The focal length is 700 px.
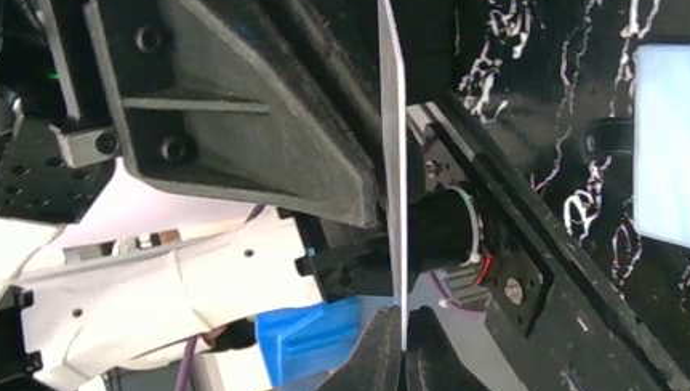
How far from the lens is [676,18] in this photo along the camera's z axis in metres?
0.318

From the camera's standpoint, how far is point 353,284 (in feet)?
1.626

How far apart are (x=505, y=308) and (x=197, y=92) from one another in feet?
1.325

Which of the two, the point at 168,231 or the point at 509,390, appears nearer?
the point at 509,390

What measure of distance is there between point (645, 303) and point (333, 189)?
0.951ft

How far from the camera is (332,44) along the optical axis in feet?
0.539

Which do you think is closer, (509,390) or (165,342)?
(165,342)

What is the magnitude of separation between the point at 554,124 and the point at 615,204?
71 mm

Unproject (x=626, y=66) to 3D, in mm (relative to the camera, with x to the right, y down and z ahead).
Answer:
(150, -68, 358)

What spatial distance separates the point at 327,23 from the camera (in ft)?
0.548

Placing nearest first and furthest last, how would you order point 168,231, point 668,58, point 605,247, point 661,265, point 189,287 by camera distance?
point 668,58 < point 661,265 < point 605,247 < point 189,287 < point 168,231

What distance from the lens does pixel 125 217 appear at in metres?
0.781

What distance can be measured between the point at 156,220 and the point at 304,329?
256 millimetres

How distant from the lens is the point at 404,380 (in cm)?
9.9

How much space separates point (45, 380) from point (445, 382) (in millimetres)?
435

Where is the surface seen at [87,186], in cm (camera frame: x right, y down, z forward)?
(-11.2, -0.3, 31.7)

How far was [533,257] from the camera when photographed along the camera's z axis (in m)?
0.477

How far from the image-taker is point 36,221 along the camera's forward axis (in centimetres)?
32.7

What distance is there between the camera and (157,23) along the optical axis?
0.180 metres

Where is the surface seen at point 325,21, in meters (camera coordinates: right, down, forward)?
(-0.004, -0.041, 0.167)

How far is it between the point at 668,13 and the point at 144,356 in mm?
400

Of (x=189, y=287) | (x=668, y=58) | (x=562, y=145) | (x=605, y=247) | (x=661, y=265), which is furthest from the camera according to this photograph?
(x=189, y=287)

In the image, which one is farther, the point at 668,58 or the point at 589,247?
the point at 589,247
